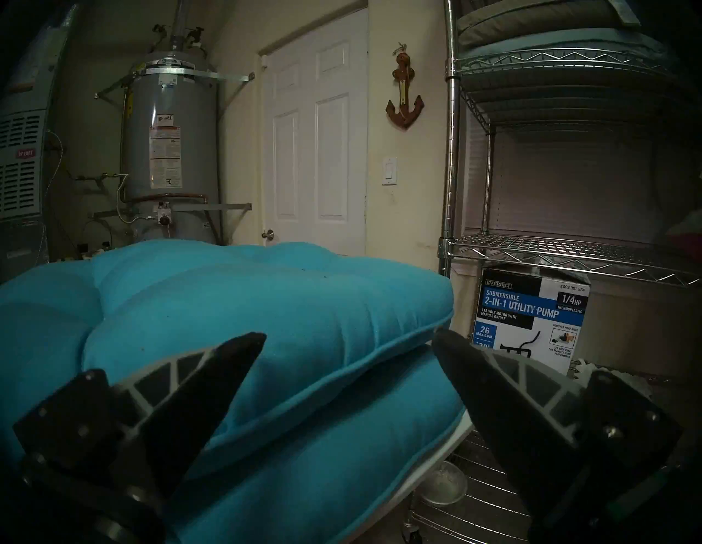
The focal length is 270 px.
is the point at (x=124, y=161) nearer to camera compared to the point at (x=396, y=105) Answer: no
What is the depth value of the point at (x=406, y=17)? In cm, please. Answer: 94.1 centimetres
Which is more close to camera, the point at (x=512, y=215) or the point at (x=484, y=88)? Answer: the point at (x=484, y=88)
